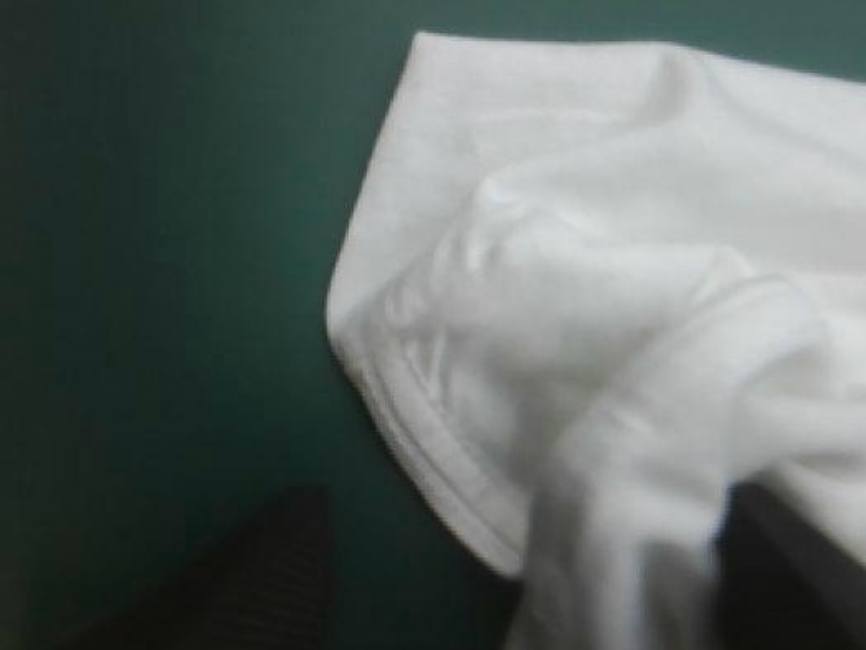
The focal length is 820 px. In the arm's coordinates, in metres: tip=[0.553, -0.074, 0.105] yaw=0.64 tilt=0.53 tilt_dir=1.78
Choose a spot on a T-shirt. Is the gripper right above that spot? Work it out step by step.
T-shirt: pixel (661, 267)
Going straight down, the gripper lands at: (526, 537)
Offset right in the image ≈ 0.021 m
Offset up in the image ≈ 0.040 m
Image right, in the arm's axes = (cos(yaw), sin(yaw)) = (cos(0.64), sin(0.64)) = (0.802, 0.597)
Image up, in the arm's axes = (-sin(yaw), cos(yaw)) = (-0.597, 0.802)
Move = offset right · image right + offset up · image up = 0.021 · (0.802, 0.597) + 0.040 · (-0.597, 0.802) = (-0.007, 0.045) m
Target = tip + move = (0.553, -0.074) + (-0.007, 0.045) = (0.546, -0.029) m
Length of the move = √((-0.007)² + 0.045²) = 0.046 m
Lined up (within 0.02 m)? 0.046 ≥ 0.02, so no
